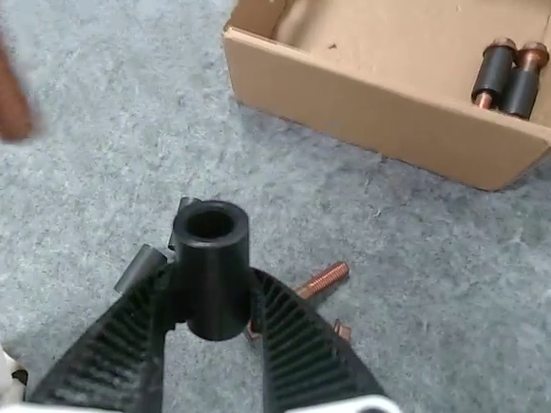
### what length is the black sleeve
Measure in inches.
1.7

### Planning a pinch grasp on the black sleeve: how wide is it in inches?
0.8

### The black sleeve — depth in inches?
4.4

